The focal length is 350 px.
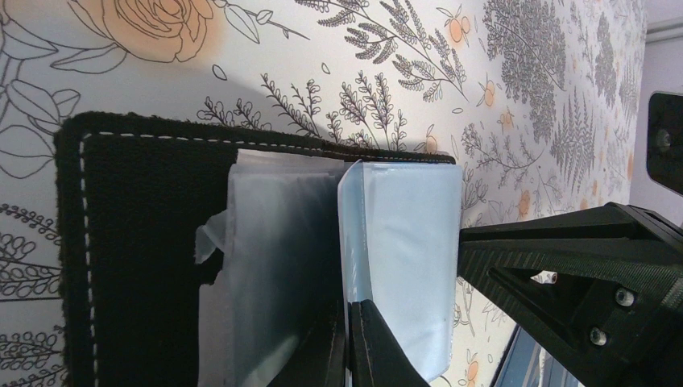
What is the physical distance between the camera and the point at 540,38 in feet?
0.822

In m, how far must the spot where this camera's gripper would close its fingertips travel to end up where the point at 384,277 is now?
0.030

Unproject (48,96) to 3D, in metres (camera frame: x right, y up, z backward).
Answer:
(-0.058, 0.019, -0.068)

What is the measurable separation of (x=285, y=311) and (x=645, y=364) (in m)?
0.150

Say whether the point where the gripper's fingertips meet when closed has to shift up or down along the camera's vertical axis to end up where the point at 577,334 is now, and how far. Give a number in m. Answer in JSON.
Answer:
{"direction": "down", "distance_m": 0.029}

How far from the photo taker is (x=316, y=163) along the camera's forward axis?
0.104 m

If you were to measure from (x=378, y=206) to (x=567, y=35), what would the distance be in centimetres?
28.7

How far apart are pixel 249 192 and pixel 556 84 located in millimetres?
294

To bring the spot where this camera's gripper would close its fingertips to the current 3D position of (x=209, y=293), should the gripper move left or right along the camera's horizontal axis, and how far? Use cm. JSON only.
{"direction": "left", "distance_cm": 3.6}

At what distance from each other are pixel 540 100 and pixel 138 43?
0.267 meters

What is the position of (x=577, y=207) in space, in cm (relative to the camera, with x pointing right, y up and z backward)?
(23.8, -1.5, -34.9)

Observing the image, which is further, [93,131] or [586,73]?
[586,73]

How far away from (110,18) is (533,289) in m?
0.191

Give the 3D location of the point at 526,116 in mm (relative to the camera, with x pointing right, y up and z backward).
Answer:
(127, 53, -241)

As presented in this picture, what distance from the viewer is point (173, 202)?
8.3 centimetres

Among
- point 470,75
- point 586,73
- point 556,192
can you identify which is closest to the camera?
point 470,75

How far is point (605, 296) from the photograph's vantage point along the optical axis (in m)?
0.144

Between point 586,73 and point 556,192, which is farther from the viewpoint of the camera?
point 586,73

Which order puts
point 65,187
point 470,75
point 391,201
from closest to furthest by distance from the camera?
point 65,187 < point 391,201 < point 470,75

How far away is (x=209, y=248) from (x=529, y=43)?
24.9cm

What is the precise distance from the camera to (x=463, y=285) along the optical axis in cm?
19.2

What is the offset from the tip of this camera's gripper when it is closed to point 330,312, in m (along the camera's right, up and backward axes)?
(-0.005, 0.006, 0.013)

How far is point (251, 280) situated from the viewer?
0.271ft

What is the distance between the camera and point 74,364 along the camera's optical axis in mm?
73

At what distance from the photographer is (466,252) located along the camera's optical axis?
16.2 centimetres

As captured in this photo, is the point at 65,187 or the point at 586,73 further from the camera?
the point at 586,73

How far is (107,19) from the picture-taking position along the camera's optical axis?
74mm
